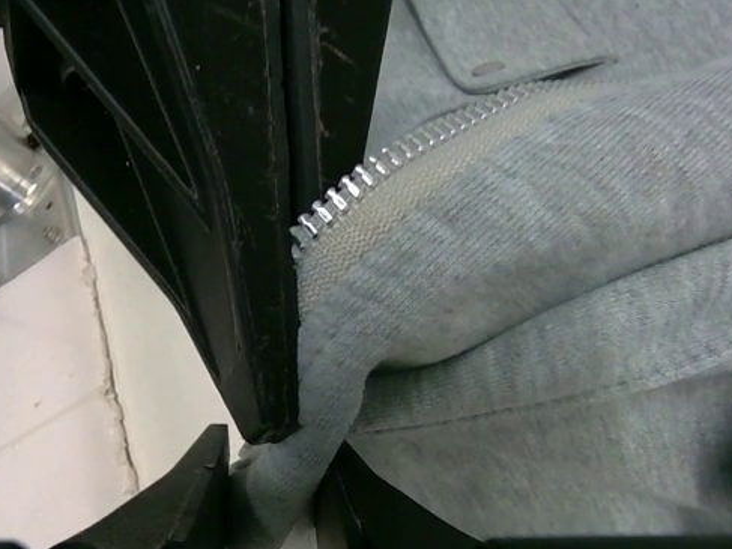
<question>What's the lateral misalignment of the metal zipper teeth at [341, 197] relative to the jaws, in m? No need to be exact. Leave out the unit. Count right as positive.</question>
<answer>+0.01</answer>
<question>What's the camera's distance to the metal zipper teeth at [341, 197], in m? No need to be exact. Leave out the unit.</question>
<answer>0.09</answer>
